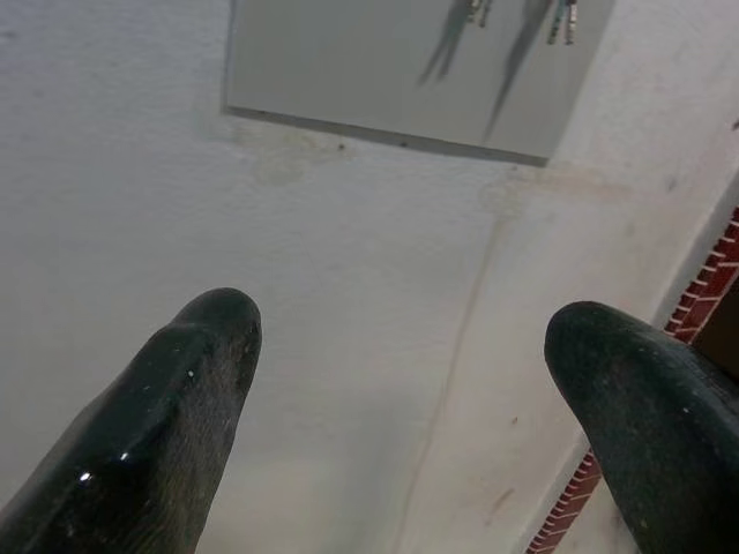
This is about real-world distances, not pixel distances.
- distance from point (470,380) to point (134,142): 0.46 m.
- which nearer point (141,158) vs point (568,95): Point (141,158).
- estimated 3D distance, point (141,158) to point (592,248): 0.48 m.
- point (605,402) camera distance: 0.08 m.
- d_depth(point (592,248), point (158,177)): 0.18 m.
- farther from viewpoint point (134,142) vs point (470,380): Point (470,380).
